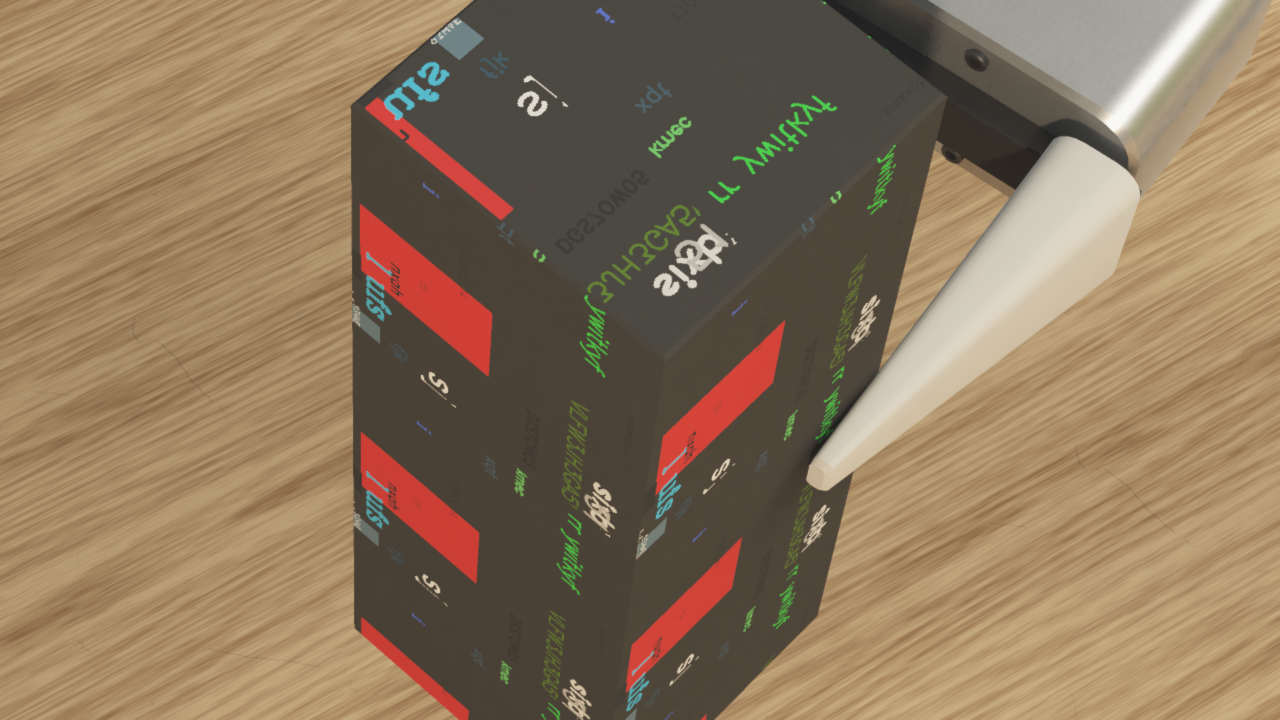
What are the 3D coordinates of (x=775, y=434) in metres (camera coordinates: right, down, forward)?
(0.024, 0.013, 0.662)

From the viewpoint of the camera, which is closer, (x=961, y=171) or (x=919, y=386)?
(x=919, y=386)

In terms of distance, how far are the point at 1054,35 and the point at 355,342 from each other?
5.92 inches

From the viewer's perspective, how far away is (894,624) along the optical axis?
1044 millimetres

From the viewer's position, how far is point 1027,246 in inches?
27.40

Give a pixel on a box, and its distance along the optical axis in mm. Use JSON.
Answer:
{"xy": [617, 341], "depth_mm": 589}

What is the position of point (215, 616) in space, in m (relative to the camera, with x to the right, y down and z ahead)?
(-0.120, 0.073, 1.047)

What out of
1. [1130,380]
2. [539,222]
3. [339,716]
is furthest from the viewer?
[1130,380]

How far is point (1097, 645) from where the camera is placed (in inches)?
40.92

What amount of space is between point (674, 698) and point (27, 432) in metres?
0.408

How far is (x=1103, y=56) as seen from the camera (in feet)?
2.330

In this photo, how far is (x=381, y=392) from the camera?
2.217 ft

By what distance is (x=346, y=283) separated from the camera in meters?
1.130

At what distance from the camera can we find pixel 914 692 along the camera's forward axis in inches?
40.51

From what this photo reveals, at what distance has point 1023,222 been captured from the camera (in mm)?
698

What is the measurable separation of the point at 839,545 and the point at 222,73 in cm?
27.2

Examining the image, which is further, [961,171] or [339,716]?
[961,171]

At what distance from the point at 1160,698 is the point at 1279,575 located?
5.7 centimetres
